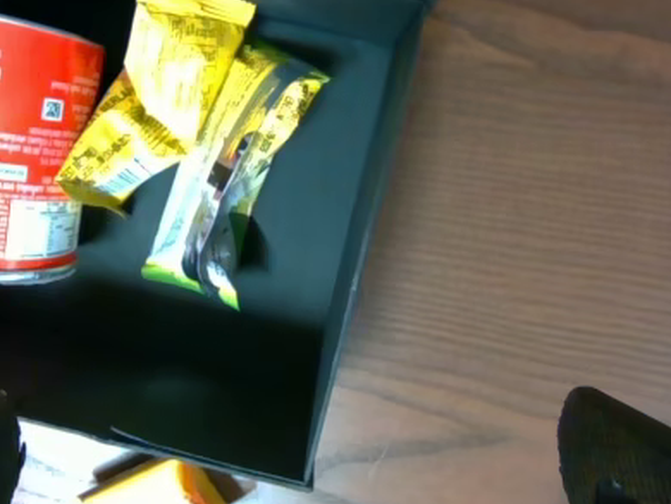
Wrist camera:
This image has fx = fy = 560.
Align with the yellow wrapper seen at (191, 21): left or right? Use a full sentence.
In the photo, the yellow wrapper seen at (191, 21) is found to the left of the gripper.
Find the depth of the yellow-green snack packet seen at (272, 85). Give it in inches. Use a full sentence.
Along the camera's viewing axis, the yellow-green snack packet seen at (272, 85) is 9.1 inches out.
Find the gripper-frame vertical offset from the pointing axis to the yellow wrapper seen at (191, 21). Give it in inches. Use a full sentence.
The gripper's vertical error to the yellow wrapper seen at (191, 21), expressed in its own frame, is 2.1 inches up.
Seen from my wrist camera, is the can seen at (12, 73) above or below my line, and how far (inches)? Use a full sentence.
The gripper's vertical error to the can seen at (12, 73), expressed in its own frame, is 1.5 inches up.
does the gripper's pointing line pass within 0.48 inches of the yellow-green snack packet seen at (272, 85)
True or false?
false
